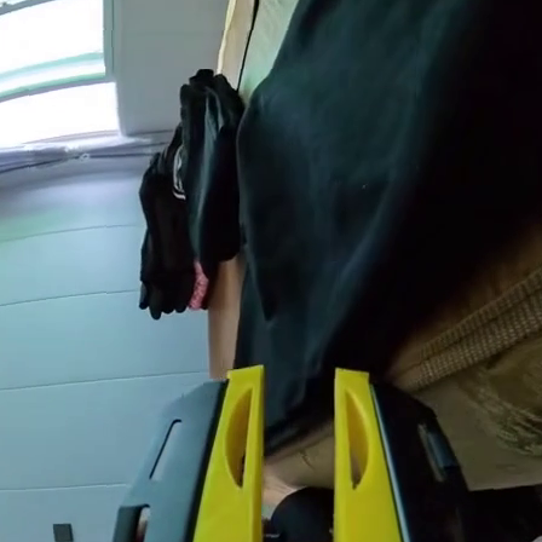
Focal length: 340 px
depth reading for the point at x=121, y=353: 5.6 ft
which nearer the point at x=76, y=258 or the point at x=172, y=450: The point at x=172, y=450
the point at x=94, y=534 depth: 3.9 ft
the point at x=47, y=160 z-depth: 7.2 ft
